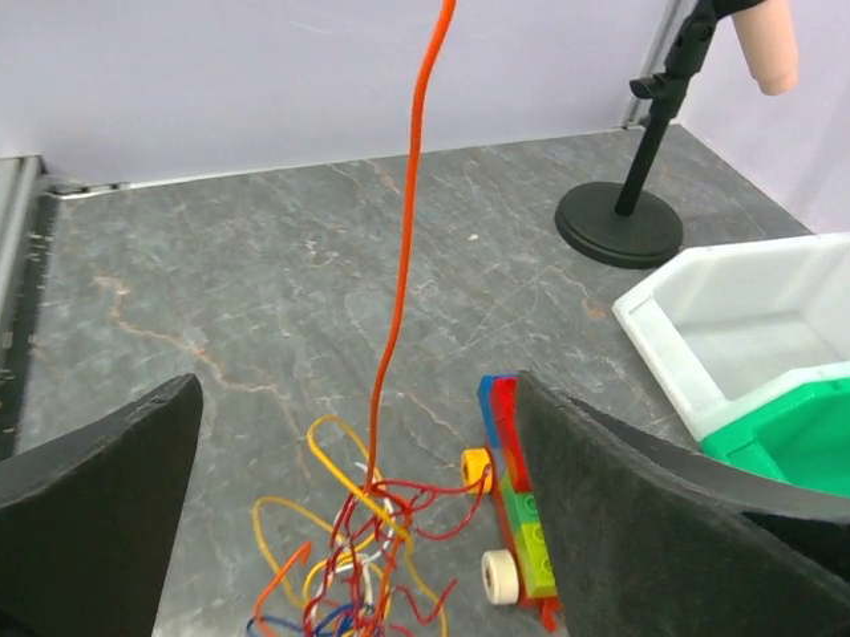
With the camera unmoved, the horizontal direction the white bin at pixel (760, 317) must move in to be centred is left.
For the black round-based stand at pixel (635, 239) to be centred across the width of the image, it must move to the left.
